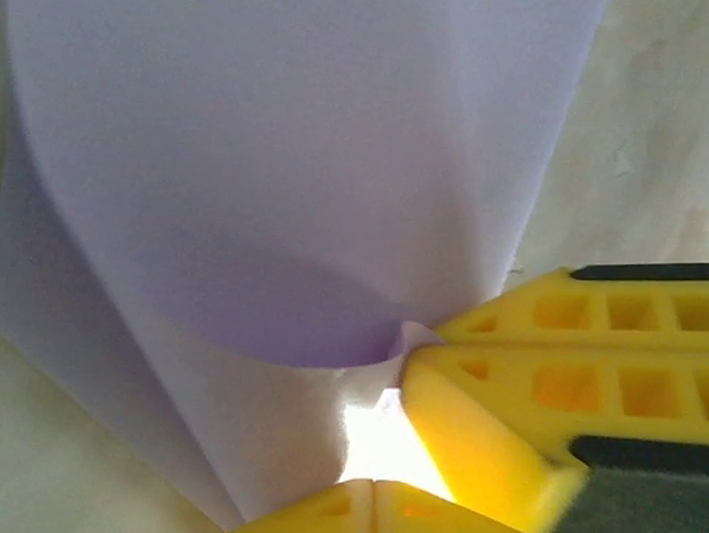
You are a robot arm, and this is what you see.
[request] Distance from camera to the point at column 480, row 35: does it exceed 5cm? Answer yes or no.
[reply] yes
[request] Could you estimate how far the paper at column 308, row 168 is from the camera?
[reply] 8.0cm
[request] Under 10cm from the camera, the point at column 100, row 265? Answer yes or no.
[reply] yes
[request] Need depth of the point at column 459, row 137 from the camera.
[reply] 10.0cm
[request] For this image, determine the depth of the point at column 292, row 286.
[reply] 8.4cm
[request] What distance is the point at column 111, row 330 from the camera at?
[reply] 6.7cm
